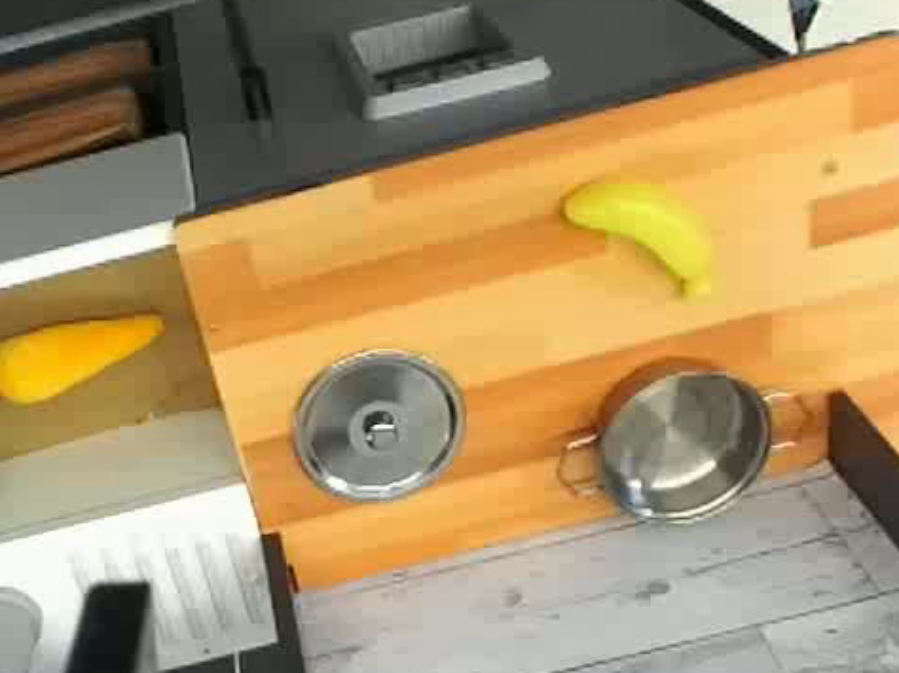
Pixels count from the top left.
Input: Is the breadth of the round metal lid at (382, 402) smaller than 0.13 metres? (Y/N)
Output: Y
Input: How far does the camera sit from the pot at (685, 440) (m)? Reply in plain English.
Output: From the look of it, the pot at (685, 440) is 0.829 metres from the camera.
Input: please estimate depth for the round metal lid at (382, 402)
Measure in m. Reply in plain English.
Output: Looking through the camera, the round metal lid at (382, 402) is about 0.801 metres away.
